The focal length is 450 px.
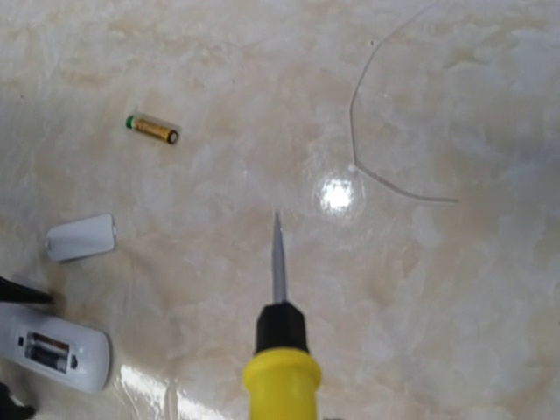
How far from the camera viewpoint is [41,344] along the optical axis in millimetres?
298

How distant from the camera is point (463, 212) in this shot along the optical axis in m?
0.24

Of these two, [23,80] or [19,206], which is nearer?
[19,206]

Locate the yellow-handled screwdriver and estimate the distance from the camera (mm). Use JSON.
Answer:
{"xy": [282, 372], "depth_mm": 97}

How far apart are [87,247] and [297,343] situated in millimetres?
255

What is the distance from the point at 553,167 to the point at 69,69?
37.3 centimetres

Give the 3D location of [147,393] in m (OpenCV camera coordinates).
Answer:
(-0.087, 0.124, 0.285)

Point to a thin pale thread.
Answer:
(385, 181)

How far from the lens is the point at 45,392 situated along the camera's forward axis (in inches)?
12.34

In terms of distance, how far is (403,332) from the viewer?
24.0 centimetres

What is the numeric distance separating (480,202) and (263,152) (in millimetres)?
136

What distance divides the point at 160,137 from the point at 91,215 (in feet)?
0.27

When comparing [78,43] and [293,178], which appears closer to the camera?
[293,178]

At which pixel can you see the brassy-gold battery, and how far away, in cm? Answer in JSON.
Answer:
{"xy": [153, 129], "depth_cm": 30.6}

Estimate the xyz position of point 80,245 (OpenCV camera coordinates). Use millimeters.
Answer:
(-145, 26, 316)

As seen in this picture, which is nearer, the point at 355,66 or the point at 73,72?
the point at 355,66

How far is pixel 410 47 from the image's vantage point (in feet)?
0.87

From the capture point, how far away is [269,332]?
0.11m

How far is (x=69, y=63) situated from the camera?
35.8cm

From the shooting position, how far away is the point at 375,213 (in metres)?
0.26
